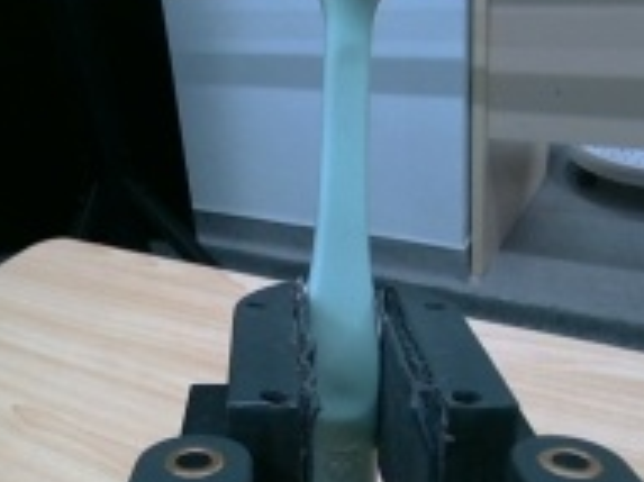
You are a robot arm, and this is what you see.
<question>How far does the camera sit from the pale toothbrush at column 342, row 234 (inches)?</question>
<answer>4.1 in.</answer>
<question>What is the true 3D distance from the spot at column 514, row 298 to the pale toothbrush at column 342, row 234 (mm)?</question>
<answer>1486 mm.</answer>
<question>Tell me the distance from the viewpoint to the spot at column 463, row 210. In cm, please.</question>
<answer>157.2 cm.</answer>
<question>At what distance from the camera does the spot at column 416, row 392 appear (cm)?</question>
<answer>8.3 cm.</answer>
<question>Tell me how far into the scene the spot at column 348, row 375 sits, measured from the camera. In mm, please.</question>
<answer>100 mm.</answer>
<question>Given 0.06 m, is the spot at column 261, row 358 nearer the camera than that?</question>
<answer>Nope.</answer>
